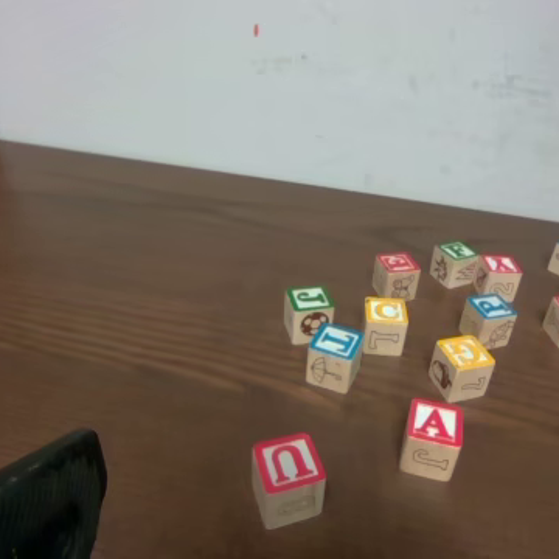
Across, is the cube at (435, 426) bigger than 1.8 cm? (Y/N) -> Y
Give me the depth of the cube at (435, 426). Answer in centimetres. -> 28.0
